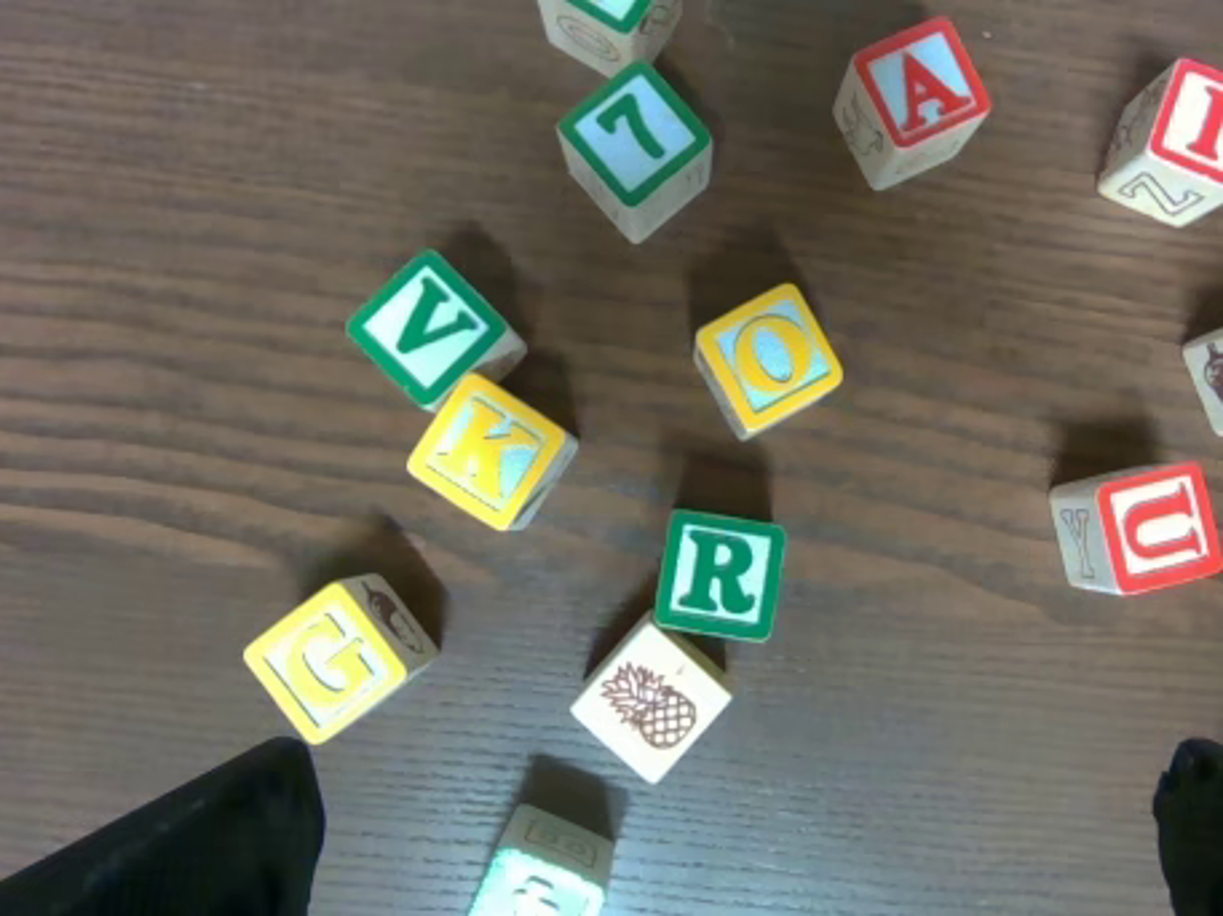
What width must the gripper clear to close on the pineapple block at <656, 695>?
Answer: ~1 inch.
